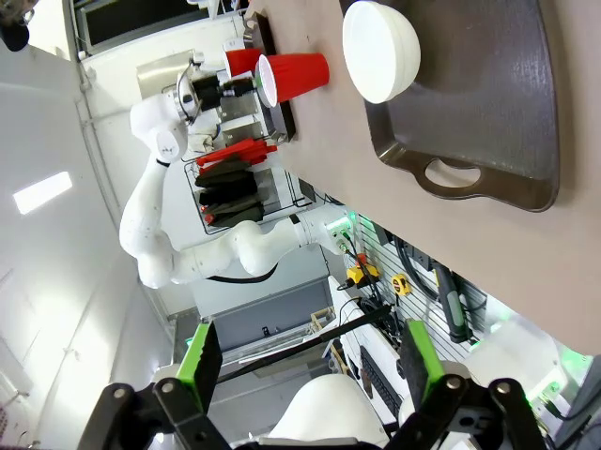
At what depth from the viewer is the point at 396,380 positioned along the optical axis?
3.279 ft

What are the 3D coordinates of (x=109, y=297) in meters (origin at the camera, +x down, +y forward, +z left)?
(0.635, 2.899, 1.903)

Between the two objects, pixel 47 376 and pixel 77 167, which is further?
pixel 77 167

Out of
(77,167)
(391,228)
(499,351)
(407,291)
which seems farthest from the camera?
(77,167)

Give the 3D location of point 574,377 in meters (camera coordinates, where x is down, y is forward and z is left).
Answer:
(0.211, 0.352, -0.392)

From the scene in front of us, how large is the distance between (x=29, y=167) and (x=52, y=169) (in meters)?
0.370

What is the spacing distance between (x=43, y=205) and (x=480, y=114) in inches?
112.86

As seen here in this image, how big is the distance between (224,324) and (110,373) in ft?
8.121

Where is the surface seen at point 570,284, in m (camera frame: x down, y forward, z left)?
(0.044, 0.224, -0.224)

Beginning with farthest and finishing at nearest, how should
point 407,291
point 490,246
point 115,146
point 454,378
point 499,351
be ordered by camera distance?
point 115,146, point 407,291, point 499,351, point 490,246, point 454,378

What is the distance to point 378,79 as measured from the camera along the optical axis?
32.4 centimetres

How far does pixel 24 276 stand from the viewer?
66.13 inches

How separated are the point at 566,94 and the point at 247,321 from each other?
5.071 m

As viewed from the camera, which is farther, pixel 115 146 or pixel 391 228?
pixel 115 146

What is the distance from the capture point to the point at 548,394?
37.1 centimetres

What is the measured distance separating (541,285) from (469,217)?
11.4cm

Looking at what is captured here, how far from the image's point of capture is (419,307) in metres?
0.854

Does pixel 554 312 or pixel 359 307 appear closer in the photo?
pixel 554 312

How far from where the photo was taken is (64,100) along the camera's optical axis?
8.674 ft

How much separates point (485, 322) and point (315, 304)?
466.1 centimetres

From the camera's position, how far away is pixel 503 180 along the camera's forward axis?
0.263m

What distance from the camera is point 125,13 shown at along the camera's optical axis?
9.600 feet

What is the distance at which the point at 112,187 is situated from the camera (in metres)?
3.592
